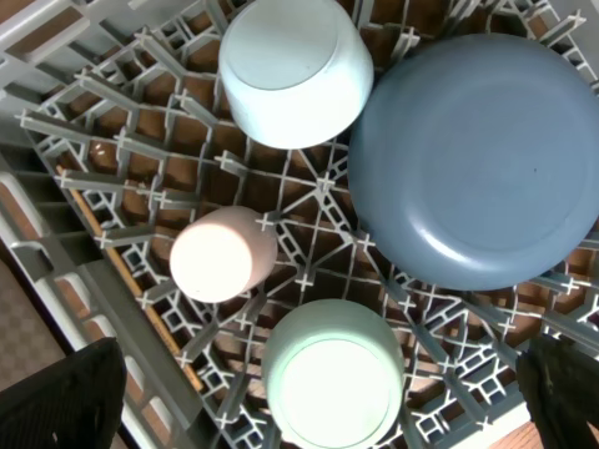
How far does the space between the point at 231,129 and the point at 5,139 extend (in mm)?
189

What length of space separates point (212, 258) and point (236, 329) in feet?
0.416

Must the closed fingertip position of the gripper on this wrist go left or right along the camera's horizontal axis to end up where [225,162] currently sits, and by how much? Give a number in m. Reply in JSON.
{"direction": "left", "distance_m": 0.065}

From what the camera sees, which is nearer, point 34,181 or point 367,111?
point 367,111

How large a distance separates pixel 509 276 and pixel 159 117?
1.070 ft

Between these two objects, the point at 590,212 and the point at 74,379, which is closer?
the point at 74,379

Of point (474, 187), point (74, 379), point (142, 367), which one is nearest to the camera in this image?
point (74, 379)

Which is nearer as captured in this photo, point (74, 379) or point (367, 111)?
point (74, 379)

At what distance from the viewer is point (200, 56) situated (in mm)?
376

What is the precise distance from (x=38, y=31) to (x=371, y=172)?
27.6 cm

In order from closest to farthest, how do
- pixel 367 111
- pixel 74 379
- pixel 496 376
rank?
pixel 74 379, pixel 367 111, pixel 496 376

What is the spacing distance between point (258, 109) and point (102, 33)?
6.67 inches

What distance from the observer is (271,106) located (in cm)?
27.5

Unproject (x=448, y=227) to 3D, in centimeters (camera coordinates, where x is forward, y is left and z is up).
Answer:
(27.4, -10.3, -0.2)

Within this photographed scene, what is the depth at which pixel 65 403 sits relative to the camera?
0.076m

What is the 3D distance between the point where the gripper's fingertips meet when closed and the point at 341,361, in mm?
205

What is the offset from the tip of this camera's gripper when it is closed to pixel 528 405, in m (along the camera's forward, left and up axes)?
(-0.003, -0.050, -0.008)

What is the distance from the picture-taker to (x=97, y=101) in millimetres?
382

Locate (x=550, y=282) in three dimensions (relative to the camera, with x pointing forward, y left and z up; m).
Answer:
(0.320, -0.205, -0.047)

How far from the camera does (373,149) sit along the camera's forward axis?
0.939ft

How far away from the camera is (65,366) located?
3.10 inches

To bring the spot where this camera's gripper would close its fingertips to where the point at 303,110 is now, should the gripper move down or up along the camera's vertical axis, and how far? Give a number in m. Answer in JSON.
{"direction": "up", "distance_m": 0.112}

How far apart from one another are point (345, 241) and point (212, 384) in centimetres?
18.1

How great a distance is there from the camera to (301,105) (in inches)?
10.77

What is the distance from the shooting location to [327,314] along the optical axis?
0.309 m

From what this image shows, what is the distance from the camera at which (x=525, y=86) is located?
26.2cm

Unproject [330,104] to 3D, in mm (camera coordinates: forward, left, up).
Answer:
(279, -21, 83)
